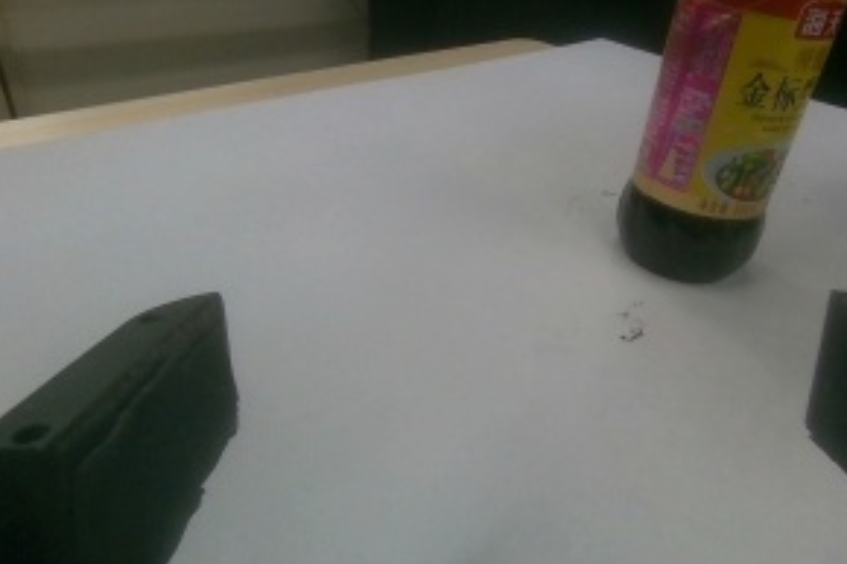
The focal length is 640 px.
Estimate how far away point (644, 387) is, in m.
0.229
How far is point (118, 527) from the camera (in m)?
0.064
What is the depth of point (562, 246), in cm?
30.7
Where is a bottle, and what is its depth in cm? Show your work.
Position in the image: (728, 118)
Endpoints: (657, 73), (801, 113)
Apparent size = sqrt((801 - 657)^2 + (113 - 73)^2) = 149 px
Actual size ≈ 5.8 cm
Distance = focal length * actual size / apparent size = 640 * 5.8 / 149 = 24.9 cm
